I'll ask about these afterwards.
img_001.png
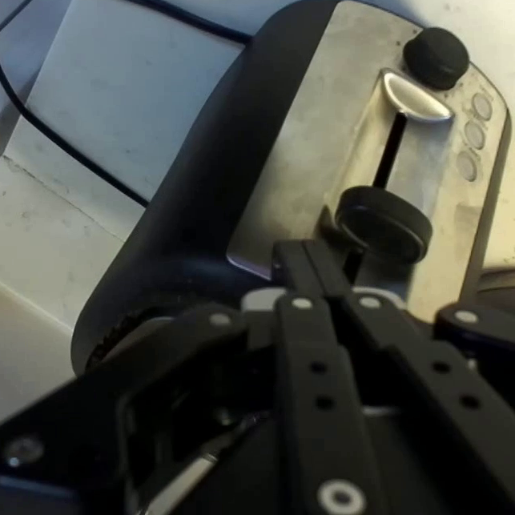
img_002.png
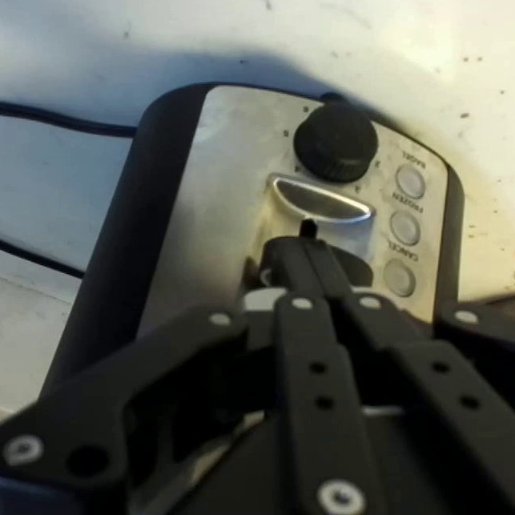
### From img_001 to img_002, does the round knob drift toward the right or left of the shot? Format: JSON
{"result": "left"}

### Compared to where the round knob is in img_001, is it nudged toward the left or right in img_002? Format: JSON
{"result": "left"}

